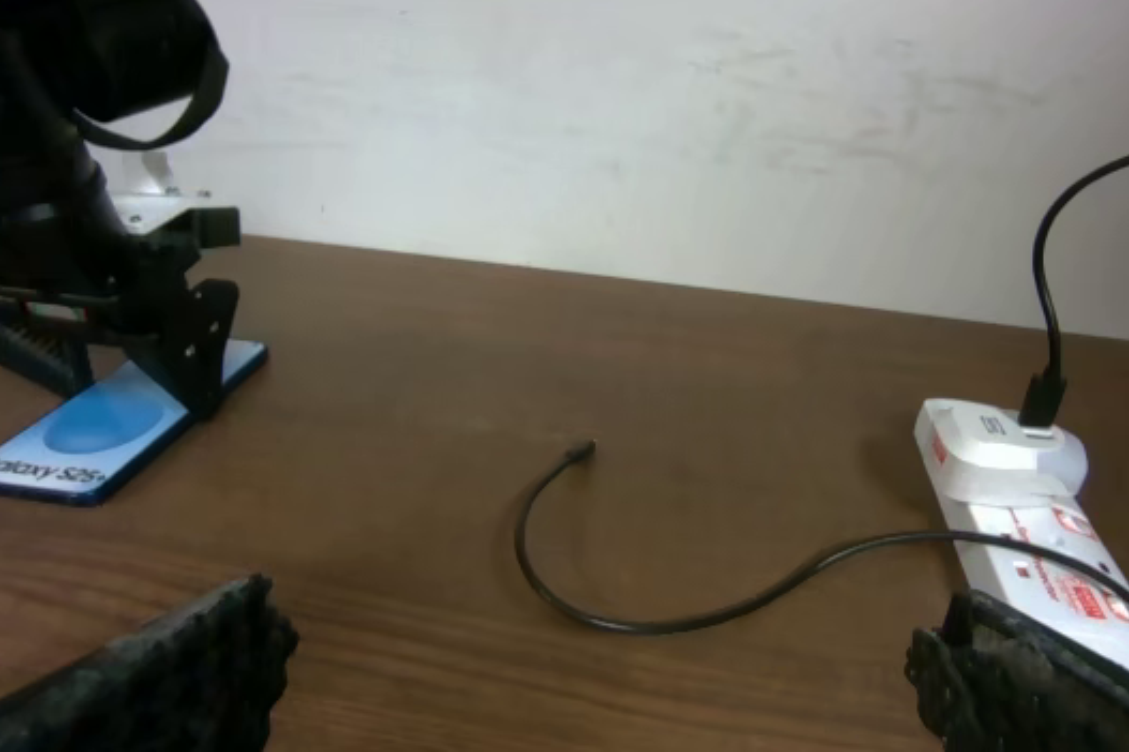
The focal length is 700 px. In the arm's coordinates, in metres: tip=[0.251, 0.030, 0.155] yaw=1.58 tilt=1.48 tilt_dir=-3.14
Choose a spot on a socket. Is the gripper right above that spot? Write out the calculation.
Socket: pixel (1040, 585)
Spot straight below the gripper: below the picture
Gap right in the picture ≈ 0.192 m
Gap up in the picture ≈ 0.148 m
Picture right, in the arm's axes = (cos(yaw), sin(yaw)) = (cos(1.58), sin(1.58)) = (-0.009, 1.000)
Picture up, in the arm's axes = (-sin(yaw), cos(yaw)) = (-1.000, -0.009)
Move = gap right · picture right + gap up · picture up = 0.192 · (-0.009, 1.000) + 0.148 · (-1.000, -0.009) = (-0.150, 0.191) m
Goal = tip + move = (0.251, 0.030) + (-0.150, 0.191) = (0.101, 0.221) m
Distance to move = √((-0.150)² + 0.191²) = 0.243 m
Lined up (within 0.02 m)? 0.243 ≥ 0.02, so no
